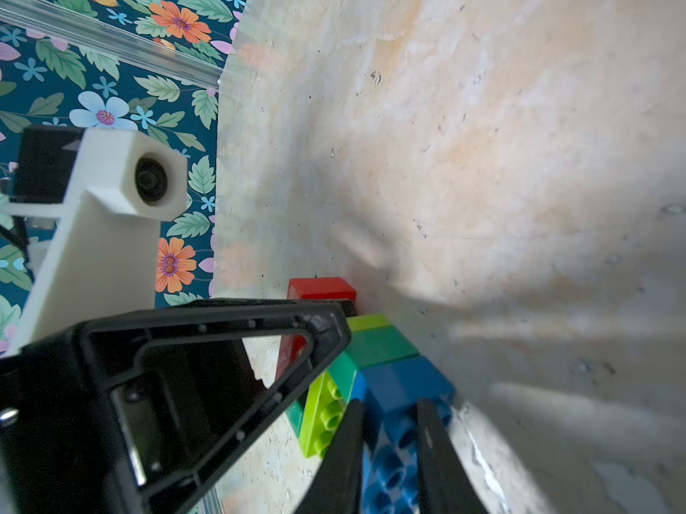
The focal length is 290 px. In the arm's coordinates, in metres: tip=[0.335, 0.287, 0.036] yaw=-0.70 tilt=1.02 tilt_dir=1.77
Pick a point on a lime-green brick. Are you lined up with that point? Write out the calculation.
Lime-green brick: pixel (325, 419)
Where the gripper would land if lowered vertically: (438, 395)
Error right in the image ≈ -0.034 m
Error up in the image ≈ -0.011 m
Image right, in the arm's axes = (cos(yaw), sin(yaw)) = (cos(-0.70), sin(-0.70)) = (0.765, -0.644)
Image up, in the arm's axes = (-sin(yaw), cos(yaw)) = (0.644, 0.765)
Move = error right × image right + error up × image up = -0.034 × (0.765, -0.644) + (-0.011) × (0.644, 0.765) = (-0.033, 0.013) m
Target = tip + move = (0.335, 0.287) + (-0.033, 0.013) = (0.302, 0.300) m
Distance to move = √((-0.033)² + 0.013²) = 0.035 m
Lined up (within 0.02 m)? 0.035 ≥ 0.02, so no
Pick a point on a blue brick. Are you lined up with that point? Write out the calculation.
Blue brick: pixel (397, 383)
Where the gripper would land if lowered vertically: (438, 395)
Error right in the image ≈ 0.001 m
Error up in the image ≈ 0.008 m
Image right, in the arm's axes = (cos(yaw), sin(yaw)) = (cos(-0.70), sin(-0.70)) = (0.765, -0.644)
Image up, in the arm's axes = (-sin(yaw), cos(yaw)) = (0.644, 0.765)
Move = error right × image right + error up × image up = 0.001 × (0.765, -0.644) + 0.008 × (0.644, 0.765) = (0.006, 0.005) m
Target = tip + move = (0.335, 0.287) + (0.006, 0.005) = (0.341, 0.292) m
Distance to move = √(0.006² + 0.005²) = 0.008 m
Lined up (within 0.02 m)? 0.008 < 0.02, so yes
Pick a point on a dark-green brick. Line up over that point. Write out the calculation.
Dark-green brick: pixel (381, 344)
Where the gripper would land if lowered vertically: (438, 395)
Error right in the image ≈ -0.017 m
Error up in the image ≈ 0.017 m
Image right, in the arm's axes = (cos(yaw), sin(yaw)) = (cos(-0.70), sin(-0.70)) = (0.765, -0.644)
Image up, in the arm's axes = (-sin(yaw), cos(yaw)) = (0.644, 0.765)
Move = error right × image right + error up × image up = -0.017 × (0.765, -0.644) + 0.017 × (0.644, 0.765) = (-0.002, 0.024) m
Target = tip + move = (0.335, 0.287) + (-0.002, 0.024) = (0.333, 0.311) m
Distance to move = √((-0.002)² + 0.024²) = 0.024 m
Lined up before the move (within 0.02 m)? 0.024 ≥ 0.02, so no
